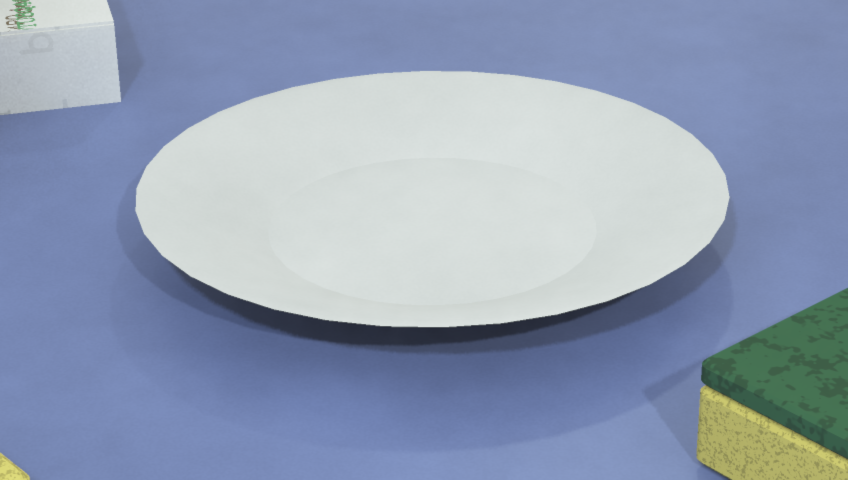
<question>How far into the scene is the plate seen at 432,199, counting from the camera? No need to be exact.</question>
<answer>Approximately 553 mm.</answer>
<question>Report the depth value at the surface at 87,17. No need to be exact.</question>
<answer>It's 622 mm away.</answer>
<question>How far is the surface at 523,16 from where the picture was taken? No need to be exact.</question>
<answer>Close to 697 mm.</answer>
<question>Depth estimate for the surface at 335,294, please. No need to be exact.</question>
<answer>Approximately 498 mm.</answer>
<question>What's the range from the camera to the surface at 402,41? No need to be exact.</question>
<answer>Estimated at 676 mm.</answer>
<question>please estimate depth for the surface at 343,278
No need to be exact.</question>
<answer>I'd estimate 511 mm.</answer>
